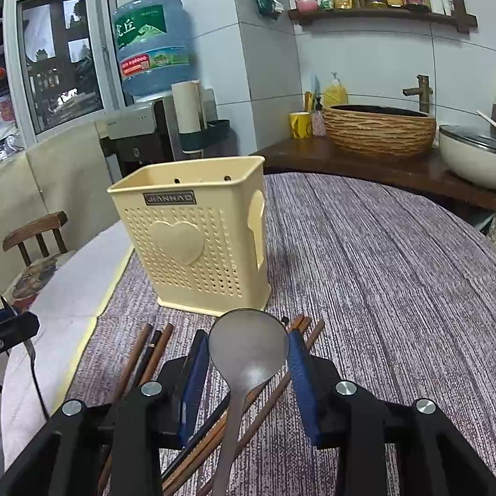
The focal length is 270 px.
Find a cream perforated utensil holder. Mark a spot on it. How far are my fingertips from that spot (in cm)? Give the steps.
Where the fingertips would meet: at (249, 342), depth: about 12.9 cm
Cream perforated utensil holder: at (193, 219), depth: about 22.2 cm
Ahead = object depth - fingertip depth = 22.2 - 12.9 = 9.3 cm
Right of the fingertips: about -4.5 cm
Down from the fingertips: about -7.6 cm
Total distance = sqrt(ahead^2 + right^2 + down^2) = sqrt(9.3^2 + (-4.5)^2 + (-7.6)^2) = 12.8 cm
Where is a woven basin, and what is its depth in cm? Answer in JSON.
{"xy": [369, 131], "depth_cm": 61.8}
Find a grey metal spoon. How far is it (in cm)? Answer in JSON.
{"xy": [248, 341], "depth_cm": 11.8}
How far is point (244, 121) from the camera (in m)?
0.862
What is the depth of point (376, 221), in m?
0.413
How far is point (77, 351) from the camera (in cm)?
27.2
